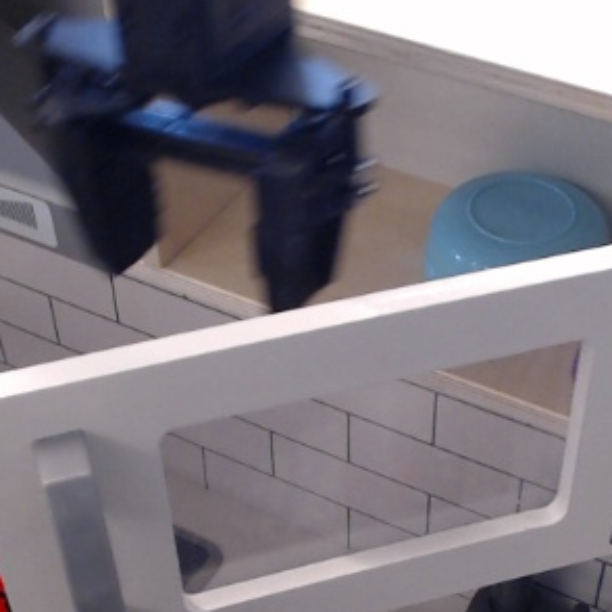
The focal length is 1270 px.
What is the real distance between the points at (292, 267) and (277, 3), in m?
0.067
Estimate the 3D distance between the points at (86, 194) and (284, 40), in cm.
7.0
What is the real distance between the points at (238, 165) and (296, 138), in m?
0.022
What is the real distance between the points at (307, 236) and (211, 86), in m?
0.043
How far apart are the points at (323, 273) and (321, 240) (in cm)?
1.0
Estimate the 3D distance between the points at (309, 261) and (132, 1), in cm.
8.1
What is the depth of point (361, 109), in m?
0.302
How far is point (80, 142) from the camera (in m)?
0.339
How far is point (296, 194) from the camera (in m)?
0.312
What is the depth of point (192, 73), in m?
0.309
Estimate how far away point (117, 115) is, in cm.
33.9
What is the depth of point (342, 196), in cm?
31.7
